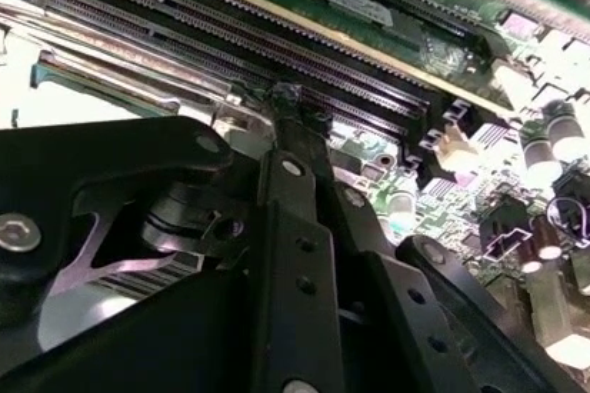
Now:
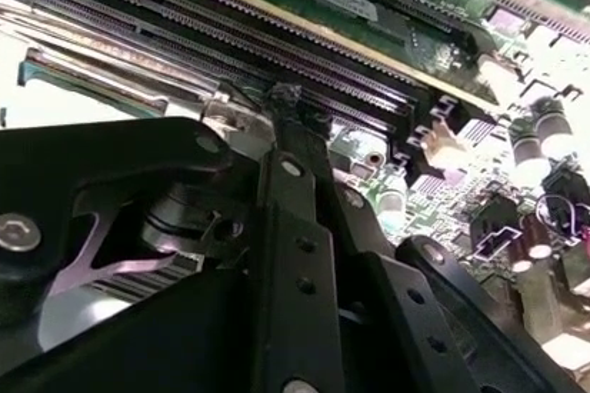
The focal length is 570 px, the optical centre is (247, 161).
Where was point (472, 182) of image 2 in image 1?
[482, 183]
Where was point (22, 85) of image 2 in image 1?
[34, 86]
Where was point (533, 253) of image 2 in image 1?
[543, 254]
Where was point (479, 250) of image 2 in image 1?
[489, 251]
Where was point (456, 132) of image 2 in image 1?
[469, 135]
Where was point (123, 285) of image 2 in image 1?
[129, 282]
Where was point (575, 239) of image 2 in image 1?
[585, 241]
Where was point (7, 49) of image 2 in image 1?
[20, 51]
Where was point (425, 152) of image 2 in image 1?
[437, 155]
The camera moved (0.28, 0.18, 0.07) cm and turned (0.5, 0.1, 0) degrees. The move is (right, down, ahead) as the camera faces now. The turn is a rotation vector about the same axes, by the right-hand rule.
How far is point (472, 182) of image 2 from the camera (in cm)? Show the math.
Match in image 1: (482, 183)
Lens distortion: small
Without the rotation = (482, 183) rotated by (-0.5, -0.1, 0) degrees = (481, 188)
Shift in x = 481 - 472 = 9 px, too small to triangulate
Depth by eye ≈ 16.2 cm
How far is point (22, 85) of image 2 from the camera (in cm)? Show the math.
Match in image 1: (34, 86)
Lens distortion: small
Without the rotation = (34, 86) rotated by (-0.5, -0.1, 0) degrees = (33, 91)
Shift in x = 33 - 22 = 11 px
Pixels from centre = 33 - 247 = -214 px
Depth = (focal length * move right - pixels from centre * move ahead) / shift = (570 * 0.28 - (-214) * 0.07) / 11 = (159.6 - (-14.98)) / 11 = 174.58 / 11 = 15.9 cm
